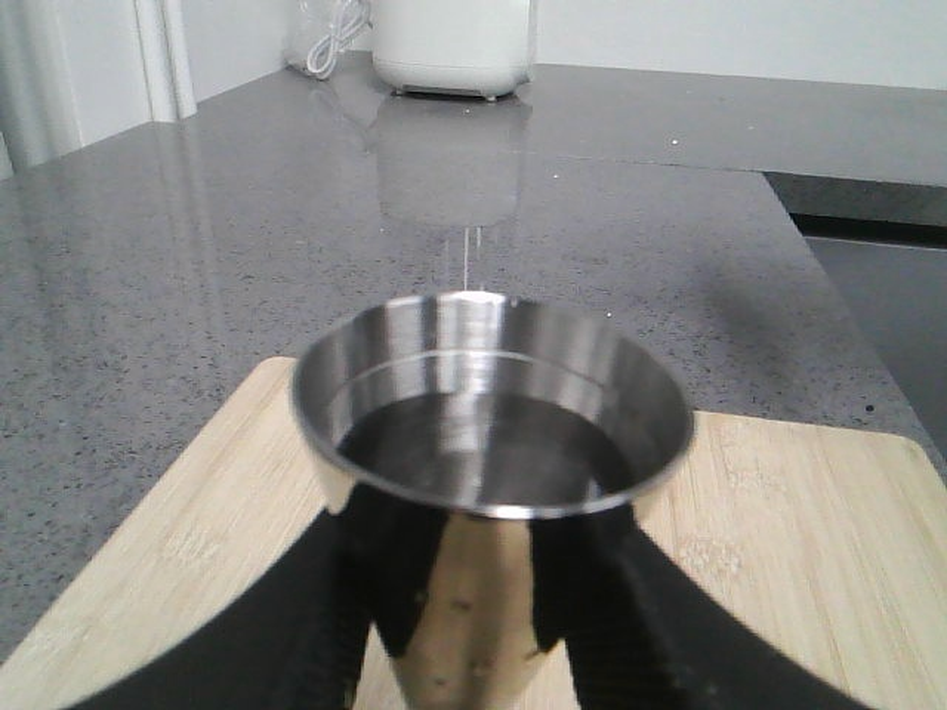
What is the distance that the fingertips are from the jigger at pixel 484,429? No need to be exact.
2 cm
